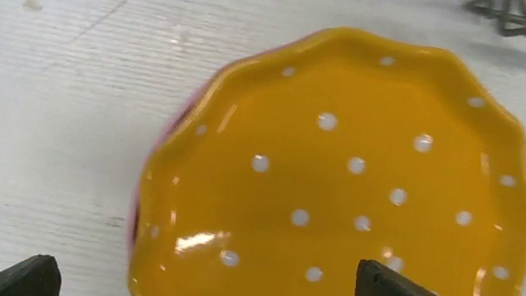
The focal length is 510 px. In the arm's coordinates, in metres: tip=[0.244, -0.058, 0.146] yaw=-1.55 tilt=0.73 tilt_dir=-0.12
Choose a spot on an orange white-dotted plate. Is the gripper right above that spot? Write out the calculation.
Orange white-dotted plate: pixel (340, 156)
Going straight down, the gripper lands at: (190, 218)
Error right in the picture ~ 0.071 m
Error up in the picture ~ 0.028 m
Picture right, in the arm's axes = (cos(yaw), sin(yaw)) = (cos(-1.55), sin(-1.55)) = (0.021, -1.000)
Picture up, in the arm's axes = (-sin(yaw), cos(yaw)) = (1.000, 0.021)
Move = error right * picture right + error up * picture up = 0.071 * (0.021, -1.000) + 0.028 * (1.000, 0.021) = (0.029, -0.070) m
New position = tip + move = (0.244, -0.058) + (0.029, -0.070) = (0.273, -0.128) m
Length of the move = sqrt(0.029**2 + (-0.070)**2) = 0.076 m
Lined up (within 0.02 m)? 0.076 >= 0.02, so no
